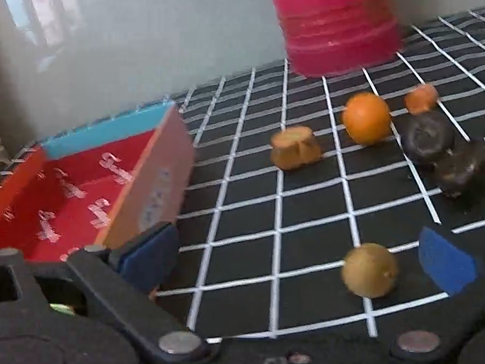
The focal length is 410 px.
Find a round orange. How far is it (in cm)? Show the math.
Position in the image: (366, 118)
Opposite edges: (355, 95), (378, 141)
Size in pixels = sqrt((378 - 355)**2 + (141 - 95)**2) = 51 px
Physical size ~ 3.7 cm
Depth = focal length * physical size / size in pixels = 410 * 3.7 / 51 = 29.7 cm
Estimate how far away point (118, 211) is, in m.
0.200
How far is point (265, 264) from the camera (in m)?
0.219
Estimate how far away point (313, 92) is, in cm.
42.8
